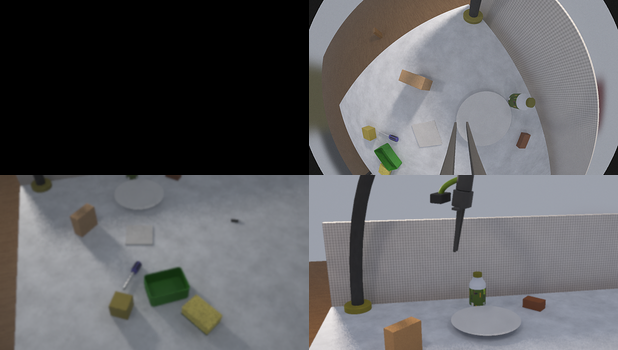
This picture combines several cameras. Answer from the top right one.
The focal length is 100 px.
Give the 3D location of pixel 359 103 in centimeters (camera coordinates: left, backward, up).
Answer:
(57.2, -35.1, -9.1)

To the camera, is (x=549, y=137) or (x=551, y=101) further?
(x=549, y=137)

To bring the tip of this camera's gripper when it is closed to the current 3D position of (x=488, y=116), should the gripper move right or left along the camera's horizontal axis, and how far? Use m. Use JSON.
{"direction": "right", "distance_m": 0.098}

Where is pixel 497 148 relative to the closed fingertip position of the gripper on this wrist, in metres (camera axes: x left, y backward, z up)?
(-0.147, -0.240, -0.213)

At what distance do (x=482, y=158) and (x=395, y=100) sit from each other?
441 mm

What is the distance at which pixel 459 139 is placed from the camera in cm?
36.3

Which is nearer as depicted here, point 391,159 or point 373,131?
point 391,159

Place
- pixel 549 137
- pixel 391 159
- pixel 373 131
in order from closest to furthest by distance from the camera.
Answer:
pixel 391 159, pixel 373 131, pixel 549 137

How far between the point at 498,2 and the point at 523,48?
8.65 inches

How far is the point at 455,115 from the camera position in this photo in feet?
1.21

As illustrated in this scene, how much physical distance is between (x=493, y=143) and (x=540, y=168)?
0.46m

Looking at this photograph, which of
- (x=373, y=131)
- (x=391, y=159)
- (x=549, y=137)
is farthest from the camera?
(x=549, y=137)

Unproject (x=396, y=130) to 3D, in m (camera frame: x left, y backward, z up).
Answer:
(0.292, -0.354, -0.190)

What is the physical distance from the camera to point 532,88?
16.59 inches

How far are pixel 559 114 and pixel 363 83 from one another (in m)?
0.95

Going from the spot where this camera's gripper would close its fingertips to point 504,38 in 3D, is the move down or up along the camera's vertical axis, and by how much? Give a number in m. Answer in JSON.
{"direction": "up", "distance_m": 0.282}

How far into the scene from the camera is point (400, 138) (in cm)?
35.3

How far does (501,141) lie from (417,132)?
34.6 cm

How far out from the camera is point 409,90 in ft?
1.21

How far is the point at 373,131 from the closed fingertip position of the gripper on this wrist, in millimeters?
511

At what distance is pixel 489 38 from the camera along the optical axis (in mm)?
390

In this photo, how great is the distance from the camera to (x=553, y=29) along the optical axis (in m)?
0.18

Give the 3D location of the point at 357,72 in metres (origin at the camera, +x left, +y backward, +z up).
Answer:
(2.027, -1.207, 0.291)

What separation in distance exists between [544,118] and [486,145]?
351 mm

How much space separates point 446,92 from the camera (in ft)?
1.22

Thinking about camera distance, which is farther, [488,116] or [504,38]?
[504,38]

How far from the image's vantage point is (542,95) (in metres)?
0.37
